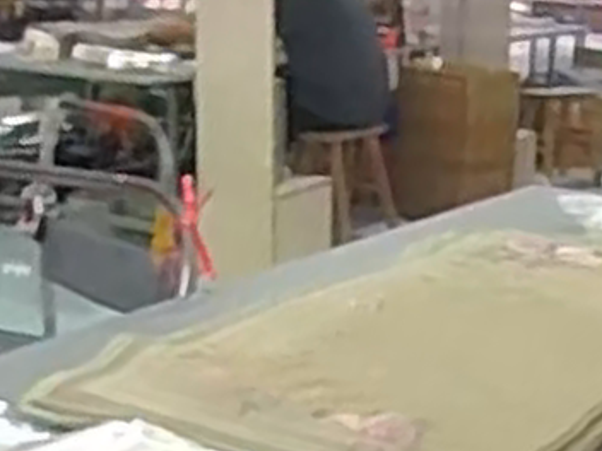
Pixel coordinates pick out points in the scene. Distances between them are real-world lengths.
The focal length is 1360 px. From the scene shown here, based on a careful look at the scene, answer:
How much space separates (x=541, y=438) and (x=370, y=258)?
79.1cm

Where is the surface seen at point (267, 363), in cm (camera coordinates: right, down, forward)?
(-3.8, 15.8, 156.4)

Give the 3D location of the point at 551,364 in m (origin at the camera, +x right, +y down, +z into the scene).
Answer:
(0.290, 0.162, 1.554)

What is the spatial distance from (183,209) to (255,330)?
17.86 inches

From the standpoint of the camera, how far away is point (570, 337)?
5.373 feet

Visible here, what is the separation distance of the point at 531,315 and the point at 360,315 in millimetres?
222

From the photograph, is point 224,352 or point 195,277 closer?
point 224,352

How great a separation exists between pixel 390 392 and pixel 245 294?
48.7 cm

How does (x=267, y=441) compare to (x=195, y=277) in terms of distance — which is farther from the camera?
(x=195, y=277)

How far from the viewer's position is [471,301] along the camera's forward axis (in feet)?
5.934

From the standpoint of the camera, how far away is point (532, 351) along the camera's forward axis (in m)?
1.599

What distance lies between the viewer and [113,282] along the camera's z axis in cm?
295.3

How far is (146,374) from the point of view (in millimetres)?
1532

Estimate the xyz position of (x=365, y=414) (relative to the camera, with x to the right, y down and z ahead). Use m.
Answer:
(0.067, 0.196, 1.406)

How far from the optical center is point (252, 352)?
159.5 cm

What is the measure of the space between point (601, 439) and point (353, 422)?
0.832ft

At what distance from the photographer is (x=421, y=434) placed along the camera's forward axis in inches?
53.69

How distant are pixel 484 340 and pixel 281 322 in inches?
10.58

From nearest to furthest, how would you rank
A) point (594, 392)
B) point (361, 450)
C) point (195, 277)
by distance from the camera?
point (361, 450) → point (594, 392) → point (195, 277)

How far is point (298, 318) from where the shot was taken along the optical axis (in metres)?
1.741

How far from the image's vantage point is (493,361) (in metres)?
1.562

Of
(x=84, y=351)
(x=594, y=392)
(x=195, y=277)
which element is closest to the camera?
(x=594, y=392)
